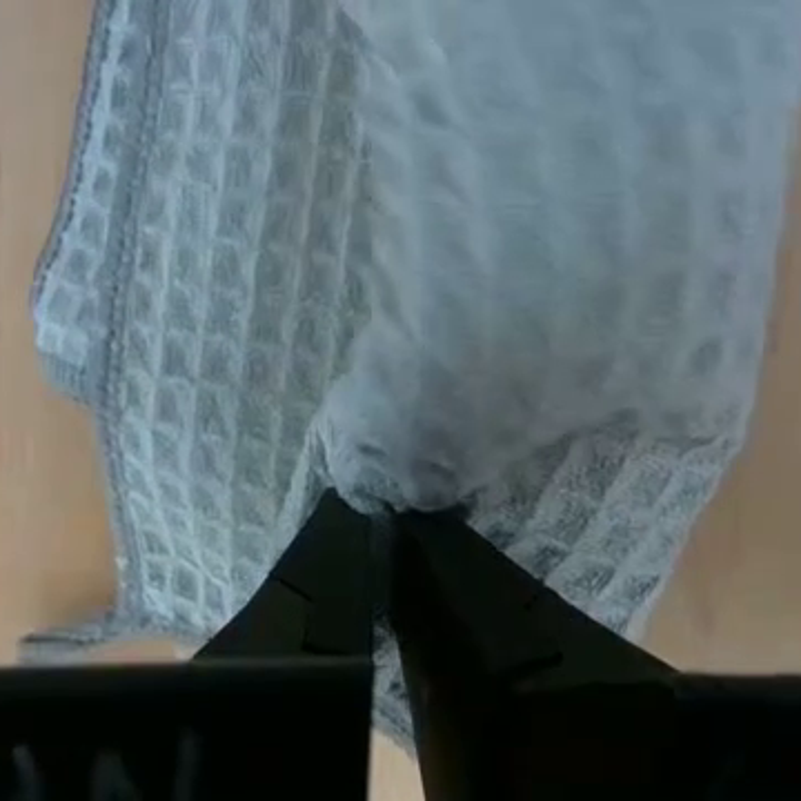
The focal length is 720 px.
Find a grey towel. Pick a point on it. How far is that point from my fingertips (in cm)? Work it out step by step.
Where the fingertips would meet: at (391, 533), depth ≈ 11.0 cm
Grey towel: at (403, 277), depth ≈ 10.0 cm
Forward = object depth − fingertip depth = 10.0 − 11.0 = -1.0 cm
Right of the fingertips ≈ 0.1 cm
Down from the fingertips ≈ -3.7 cm
Total distance = √(forward² + right² + down²) = √((-1.0)² + 0.1² + (-3.7)²) = 3.8 cm
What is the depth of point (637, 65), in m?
0.090
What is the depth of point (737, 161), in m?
0.092
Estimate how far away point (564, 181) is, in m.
0.094
